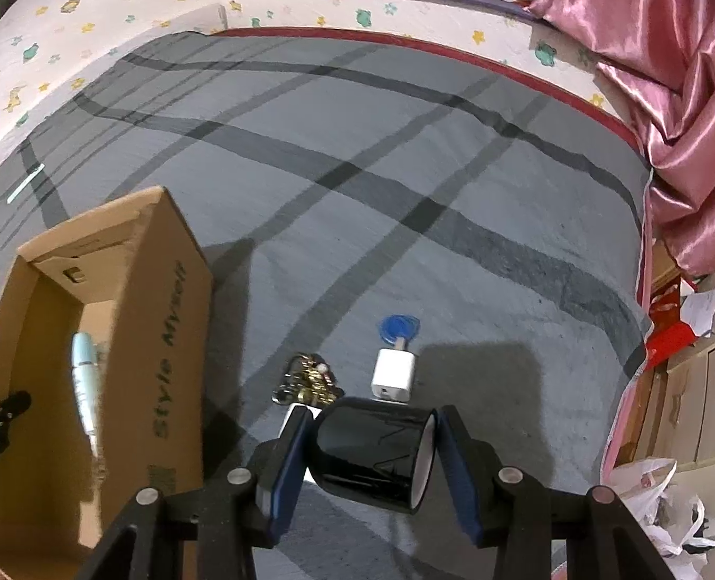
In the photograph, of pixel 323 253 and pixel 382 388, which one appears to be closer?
pixel 382 388

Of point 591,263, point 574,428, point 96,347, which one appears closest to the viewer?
point 574,428

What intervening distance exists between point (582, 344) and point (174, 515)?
30.6 cm

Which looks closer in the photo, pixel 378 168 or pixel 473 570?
pixel 473 570

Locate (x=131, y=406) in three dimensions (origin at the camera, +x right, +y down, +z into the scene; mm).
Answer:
(-125, 59, 139)

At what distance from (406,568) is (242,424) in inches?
6.21

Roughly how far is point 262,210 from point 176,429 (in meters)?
0.249

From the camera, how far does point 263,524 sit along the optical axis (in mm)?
56

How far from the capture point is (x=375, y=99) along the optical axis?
0.503 meters

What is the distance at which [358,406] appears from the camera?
104mm

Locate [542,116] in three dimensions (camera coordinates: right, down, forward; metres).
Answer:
(0.345, -0.349, 0.489)

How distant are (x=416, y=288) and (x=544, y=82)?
98.3 centimetres

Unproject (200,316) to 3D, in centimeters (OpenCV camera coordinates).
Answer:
(-13.2, 1.9, 25.1)

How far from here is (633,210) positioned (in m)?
0.368

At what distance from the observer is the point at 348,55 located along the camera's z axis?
0.645 meters

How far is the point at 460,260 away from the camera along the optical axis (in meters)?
0.303

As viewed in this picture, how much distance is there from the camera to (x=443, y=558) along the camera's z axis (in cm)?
15.3

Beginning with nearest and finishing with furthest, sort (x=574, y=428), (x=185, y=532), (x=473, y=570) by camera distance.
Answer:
(x=185, y=532) → (x=473, y=570) → (x=574, y=428)

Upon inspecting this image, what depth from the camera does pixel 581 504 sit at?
0.174 ft

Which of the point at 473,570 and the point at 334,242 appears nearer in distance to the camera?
the point at 473,570

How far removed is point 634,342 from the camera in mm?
242

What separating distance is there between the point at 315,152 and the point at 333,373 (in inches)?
11.97

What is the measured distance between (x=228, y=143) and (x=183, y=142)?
0.109 metres
